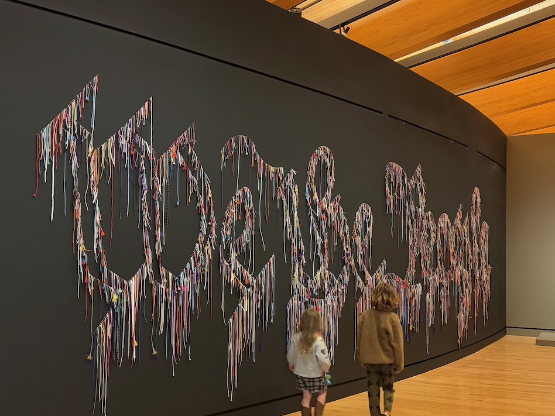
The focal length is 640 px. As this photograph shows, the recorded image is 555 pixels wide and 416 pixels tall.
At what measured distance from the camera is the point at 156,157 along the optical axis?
447 cm

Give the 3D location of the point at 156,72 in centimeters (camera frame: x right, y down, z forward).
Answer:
(-86, -95, 452)

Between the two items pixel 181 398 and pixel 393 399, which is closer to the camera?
pixel 181 398

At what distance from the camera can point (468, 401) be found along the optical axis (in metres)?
5.95

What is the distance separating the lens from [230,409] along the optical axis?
4.82 m

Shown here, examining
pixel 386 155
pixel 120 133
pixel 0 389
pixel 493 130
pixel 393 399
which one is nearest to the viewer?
pixel 0 389

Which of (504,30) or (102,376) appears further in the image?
(504,30)

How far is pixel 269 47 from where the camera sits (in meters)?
5.43

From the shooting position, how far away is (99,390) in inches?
158

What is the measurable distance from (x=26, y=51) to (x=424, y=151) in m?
5.28

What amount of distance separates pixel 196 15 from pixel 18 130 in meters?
1.69

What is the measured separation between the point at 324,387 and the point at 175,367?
1136 millimetres

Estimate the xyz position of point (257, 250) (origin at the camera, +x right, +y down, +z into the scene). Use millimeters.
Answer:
(-162, 346, 5190)

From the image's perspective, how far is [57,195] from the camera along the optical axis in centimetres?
391

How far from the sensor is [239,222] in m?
5.05

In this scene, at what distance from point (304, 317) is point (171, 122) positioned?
5.78 ft

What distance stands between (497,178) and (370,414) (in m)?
6.68

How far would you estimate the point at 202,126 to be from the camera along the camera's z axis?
190 inches

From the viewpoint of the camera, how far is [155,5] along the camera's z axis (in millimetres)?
4521

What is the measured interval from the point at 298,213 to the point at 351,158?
1.10 m

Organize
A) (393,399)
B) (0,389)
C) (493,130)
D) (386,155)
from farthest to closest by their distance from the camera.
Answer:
1. (493,130)
2. (386,155)
3. (393,399)
4. (0,389)

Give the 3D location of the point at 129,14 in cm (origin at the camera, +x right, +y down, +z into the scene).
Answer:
(-101, -131, 437)
